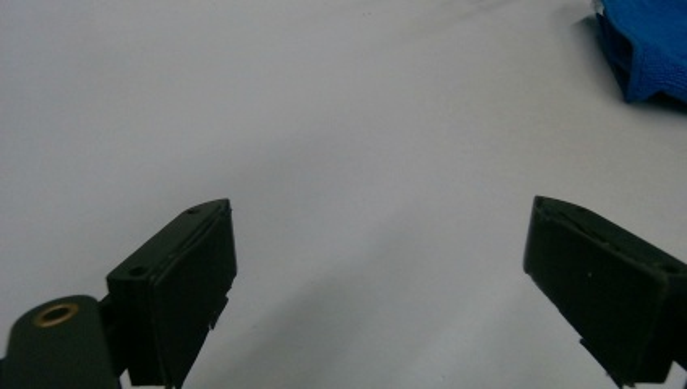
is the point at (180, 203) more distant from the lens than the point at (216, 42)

no

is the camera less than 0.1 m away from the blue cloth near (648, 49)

no

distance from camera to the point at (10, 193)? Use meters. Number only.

0.162

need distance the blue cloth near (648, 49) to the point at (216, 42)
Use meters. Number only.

0.300

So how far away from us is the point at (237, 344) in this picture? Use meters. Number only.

0.132

